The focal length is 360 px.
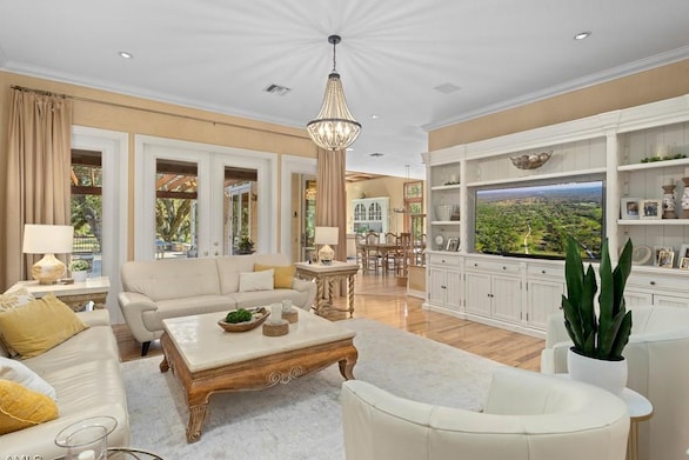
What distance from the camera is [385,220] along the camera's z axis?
41.3 ft

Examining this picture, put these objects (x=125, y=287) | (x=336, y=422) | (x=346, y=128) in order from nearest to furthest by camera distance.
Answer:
1. (x=336, y=422)
2. (x=346, y=128)
3. (x=125, y=287)

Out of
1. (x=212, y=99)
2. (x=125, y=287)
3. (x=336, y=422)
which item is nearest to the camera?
(x=336, y=422)

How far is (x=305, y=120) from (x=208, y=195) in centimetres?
187

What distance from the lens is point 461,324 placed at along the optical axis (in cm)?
466

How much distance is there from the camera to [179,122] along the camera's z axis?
4.78 m

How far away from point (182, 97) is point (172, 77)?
63cm

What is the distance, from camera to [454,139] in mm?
5406

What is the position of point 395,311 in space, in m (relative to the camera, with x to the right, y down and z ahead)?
(0.74, 1.18, 5.31)

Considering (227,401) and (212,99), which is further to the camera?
(212,99)

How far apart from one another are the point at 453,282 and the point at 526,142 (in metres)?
2.03

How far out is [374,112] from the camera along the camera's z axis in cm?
518

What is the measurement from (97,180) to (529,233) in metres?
5.27

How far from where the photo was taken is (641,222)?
344 cm

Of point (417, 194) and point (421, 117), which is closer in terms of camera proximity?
point (421, 117)

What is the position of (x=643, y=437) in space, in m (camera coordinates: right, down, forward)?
(1.48, 1.02, 1.83)

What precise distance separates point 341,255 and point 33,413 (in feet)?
16.6

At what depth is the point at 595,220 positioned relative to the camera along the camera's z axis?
3859mm

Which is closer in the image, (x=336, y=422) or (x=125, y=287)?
(x=336, y=422)

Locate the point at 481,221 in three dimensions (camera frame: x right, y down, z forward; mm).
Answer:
(1855, -115, 4943)

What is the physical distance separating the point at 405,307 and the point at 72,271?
431 centimetres

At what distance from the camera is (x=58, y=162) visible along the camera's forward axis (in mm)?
3855

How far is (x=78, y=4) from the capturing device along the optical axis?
104 inches
